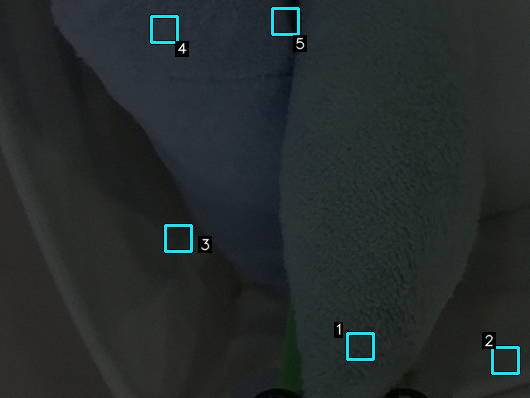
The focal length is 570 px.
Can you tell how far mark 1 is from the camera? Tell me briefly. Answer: Approximately 0.108 meters.
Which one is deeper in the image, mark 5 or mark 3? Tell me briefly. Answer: mark 3
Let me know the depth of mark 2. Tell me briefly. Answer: About 0.182 meters.
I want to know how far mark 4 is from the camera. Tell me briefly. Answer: It's roughly 0.156 meters from the lens.
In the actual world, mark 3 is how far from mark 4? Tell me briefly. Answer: I'd say 0.132 meters.
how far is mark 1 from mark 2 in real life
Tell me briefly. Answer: I get 0.102 meters.
